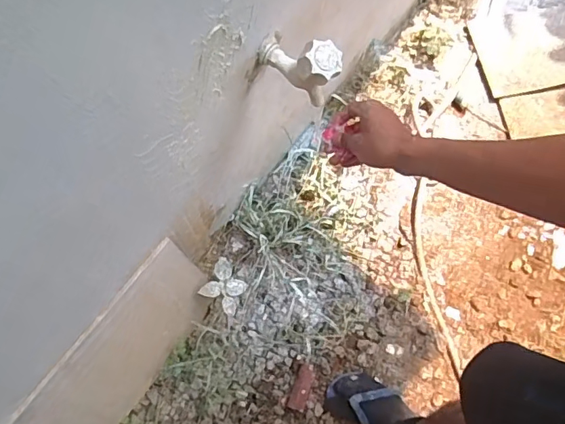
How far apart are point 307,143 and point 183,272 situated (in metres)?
0.517

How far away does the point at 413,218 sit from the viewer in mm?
1307

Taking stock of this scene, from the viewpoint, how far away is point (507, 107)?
142.8cm

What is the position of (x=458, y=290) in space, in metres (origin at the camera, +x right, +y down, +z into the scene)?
(0.460, 0.204, 1.274)

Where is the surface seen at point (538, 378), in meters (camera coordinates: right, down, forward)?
(0.303, 0.197, 0.580)

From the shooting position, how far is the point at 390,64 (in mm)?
1364

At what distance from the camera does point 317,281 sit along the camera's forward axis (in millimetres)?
1213

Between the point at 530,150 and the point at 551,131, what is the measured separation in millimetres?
1103

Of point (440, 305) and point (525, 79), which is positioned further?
point (525, 79)

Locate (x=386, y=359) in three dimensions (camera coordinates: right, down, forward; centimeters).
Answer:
(25.5, 36.2, 120.1)

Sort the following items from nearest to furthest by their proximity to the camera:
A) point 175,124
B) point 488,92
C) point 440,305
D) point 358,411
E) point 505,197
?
point 505,197 → point 175,124 → point 358,411 → point 440,305 → point 488,92

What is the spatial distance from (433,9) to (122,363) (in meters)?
1.310

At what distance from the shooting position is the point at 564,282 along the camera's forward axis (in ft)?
4.199

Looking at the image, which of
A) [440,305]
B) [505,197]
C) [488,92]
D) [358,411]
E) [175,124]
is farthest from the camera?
[488,92]

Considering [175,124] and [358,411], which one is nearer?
[175,124]

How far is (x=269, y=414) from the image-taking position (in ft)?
3.785

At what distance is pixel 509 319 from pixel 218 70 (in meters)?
1.051

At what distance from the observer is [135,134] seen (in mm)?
499

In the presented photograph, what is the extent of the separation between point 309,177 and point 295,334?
0.393m

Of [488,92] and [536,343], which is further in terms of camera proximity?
[488,92]

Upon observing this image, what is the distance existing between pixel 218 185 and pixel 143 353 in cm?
39.9

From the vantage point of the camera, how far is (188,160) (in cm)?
66.6

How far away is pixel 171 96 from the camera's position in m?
0.494
